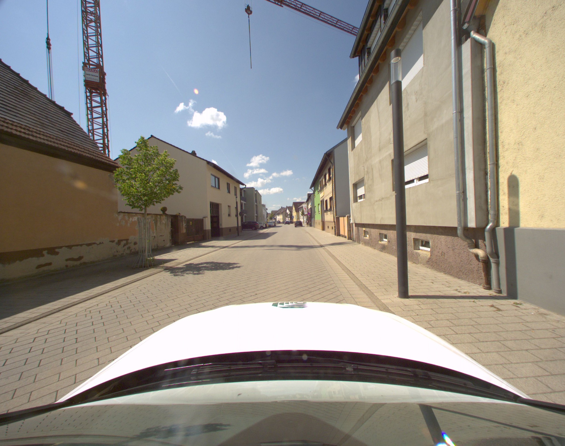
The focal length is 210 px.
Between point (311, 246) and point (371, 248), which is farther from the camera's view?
point (311, 246)

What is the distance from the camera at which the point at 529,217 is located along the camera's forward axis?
3.27 metres

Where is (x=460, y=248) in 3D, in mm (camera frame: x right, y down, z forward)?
(3772, 571, 4569)

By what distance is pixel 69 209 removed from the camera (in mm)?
7825

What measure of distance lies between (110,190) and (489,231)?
43.0 ft

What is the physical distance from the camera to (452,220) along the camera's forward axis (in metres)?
4.54

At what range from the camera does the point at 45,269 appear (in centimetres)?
702

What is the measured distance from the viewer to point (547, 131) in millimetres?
2970

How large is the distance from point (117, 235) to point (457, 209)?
1270cm

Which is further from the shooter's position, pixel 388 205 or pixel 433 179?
pixel 388 205

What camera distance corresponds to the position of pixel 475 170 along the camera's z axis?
13.3ft

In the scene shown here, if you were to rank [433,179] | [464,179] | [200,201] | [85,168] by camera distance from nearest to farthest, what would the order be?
[464,179], [433,179], [85,168], [200,201]

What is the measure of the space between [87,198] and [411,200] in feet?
39.1

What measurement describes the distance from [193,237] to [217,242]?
2.60 meters

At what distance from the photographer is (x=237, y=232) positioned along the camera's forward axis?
2889 cm

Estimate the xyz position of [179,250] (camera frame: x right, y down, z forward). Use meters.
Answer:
(-5.95, 1.57, 11.81)

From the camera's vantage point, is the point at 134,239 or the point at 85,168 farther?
the point at 134,239

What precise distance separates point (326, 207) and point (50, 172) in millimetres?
20894

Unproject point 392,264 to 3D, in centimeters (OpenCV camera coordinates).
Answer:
(315, 127, 628)

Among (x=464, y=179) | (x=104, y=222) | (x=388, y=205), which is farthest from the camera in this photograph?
(x=104, y=222)

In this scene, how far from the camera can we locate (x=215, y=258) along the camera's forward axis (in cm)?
899

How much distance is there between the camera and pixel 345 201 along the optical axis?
1816 cm

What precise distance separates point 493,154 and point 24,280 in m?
11.7
